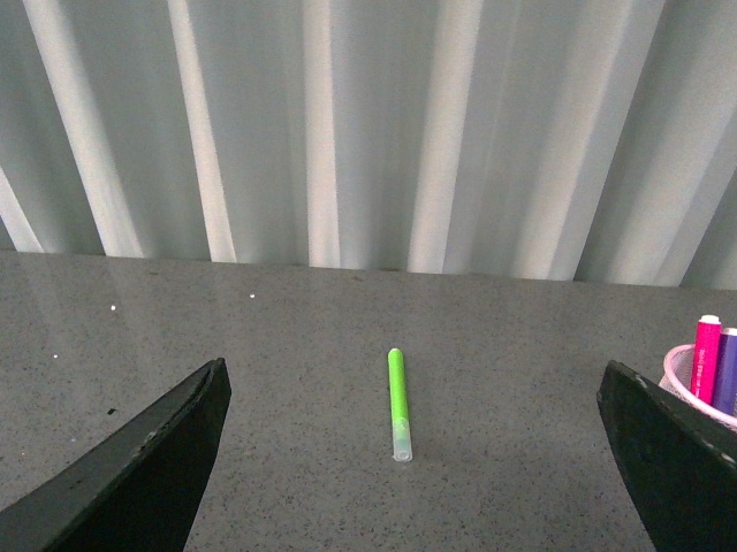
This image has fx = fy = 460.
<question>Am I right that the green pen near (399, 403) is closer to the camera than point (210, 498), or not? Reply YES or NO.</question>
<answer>NO</answer>
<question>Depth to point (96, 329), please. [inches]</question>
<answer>about 21.0 in</answer>
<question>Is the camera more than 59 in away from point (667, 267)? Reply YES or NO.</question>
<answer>NO</answer>
